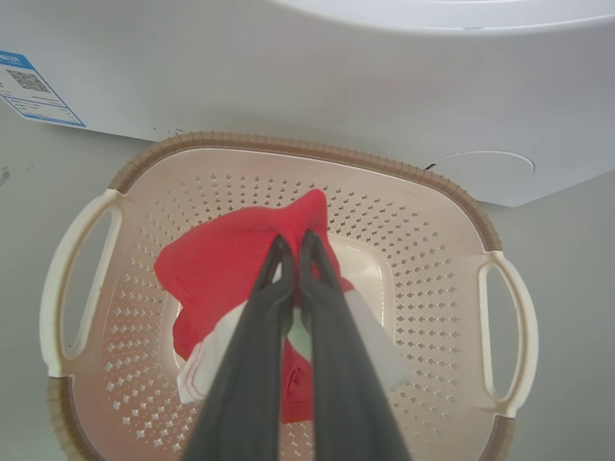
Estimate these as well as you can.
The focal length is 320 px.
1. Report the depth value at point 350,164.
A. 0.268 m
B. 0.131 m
A
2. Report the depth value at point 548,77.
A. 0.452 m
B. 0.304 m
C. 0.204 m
C
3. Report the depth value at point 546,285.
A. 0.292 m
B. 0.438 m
B
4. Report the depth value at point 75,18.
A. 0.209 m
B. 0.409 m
A
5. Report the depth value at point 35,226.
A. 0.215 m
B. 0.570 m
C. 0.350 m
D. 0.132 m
C
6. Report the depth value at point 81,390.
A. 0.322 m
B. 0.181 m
B
